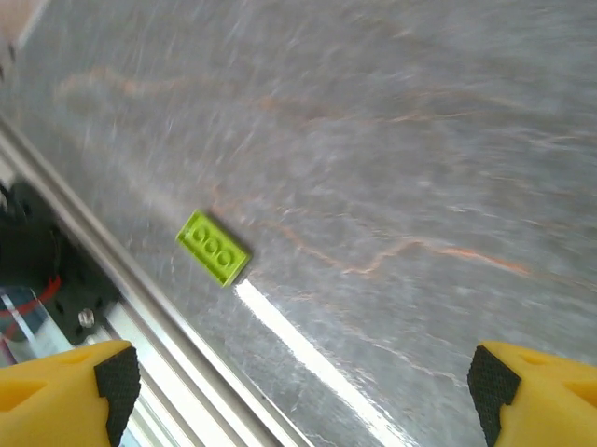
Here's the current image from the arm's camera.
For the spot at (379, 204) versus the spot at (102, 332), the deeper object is the spot at (102, 332).
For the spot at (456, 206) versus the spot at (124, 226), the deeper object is the spot at (124, 226).
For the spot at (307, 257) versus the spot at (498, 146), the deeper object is the spot at (307, 257).
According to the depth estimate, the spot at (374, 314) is 265 millimeters from the camera.
